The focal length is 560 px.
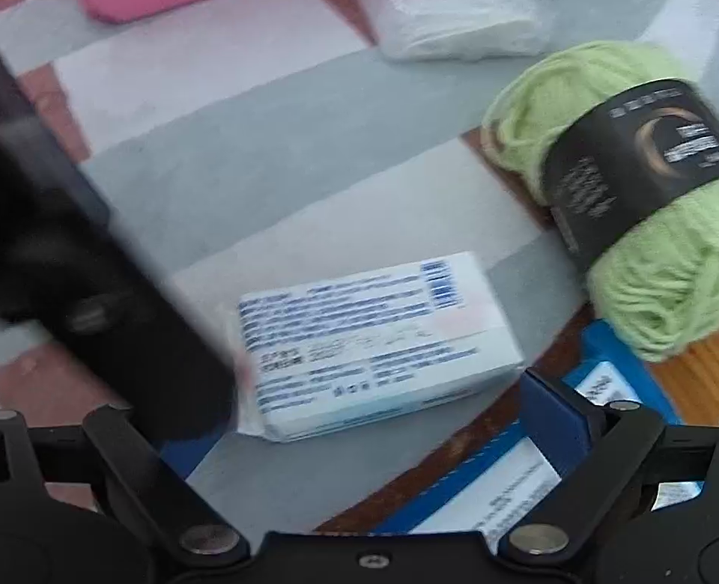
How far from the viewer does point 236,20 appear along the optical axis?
243 millimetres

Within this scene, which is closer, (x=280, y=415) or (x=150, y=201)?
(x=280, y=415)

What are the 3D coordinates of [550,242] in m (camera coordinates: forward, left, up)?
(0.213, -0.076, 0.019)

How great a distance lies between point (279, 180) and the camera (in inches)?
8.14

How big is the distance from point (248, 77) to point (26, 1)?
14.8cm

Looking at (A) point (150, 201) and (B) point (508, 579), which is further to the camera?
(A) point (150, 201)

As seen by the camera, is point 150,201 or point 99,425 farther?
point 150,201

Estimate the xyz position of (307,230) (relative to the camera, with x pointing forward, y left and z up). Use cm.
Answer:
(20.0, 1.9, 2.2)

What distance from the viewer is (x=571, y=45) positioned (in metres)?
0.269

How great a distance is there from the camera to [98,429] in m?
0.082

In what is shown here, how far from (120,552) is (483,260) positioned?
173 millimetres

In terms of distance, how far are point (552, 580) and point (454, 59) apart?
0.248 meters

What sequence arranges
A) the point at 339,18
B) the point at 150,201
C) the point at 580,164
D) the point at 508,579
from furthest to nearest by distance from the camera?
the point at 339,18, the point at 150,201, the point at 580,164, the point at 508,579

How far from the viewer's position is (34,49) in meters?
0.219

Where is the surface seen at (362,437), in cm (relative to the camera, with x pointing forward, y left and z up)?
(17.0, -0.1, -4.6)

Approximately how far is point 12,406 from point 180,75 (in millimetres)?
154

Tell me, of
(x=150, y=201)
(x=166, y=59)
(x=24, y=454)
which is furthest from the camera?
(x=166, y=59)

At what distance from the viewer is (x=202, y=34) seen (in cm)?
23.6

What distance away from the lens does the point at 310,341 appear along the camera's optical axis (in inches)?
6.21

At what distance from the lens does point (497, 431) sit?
177 millimetres

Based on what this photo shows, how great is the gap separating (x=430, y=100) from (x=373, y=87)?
26 mm

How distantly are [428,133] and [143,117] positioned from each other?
0.120m

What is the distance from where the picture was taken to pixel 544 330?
0.196 metres
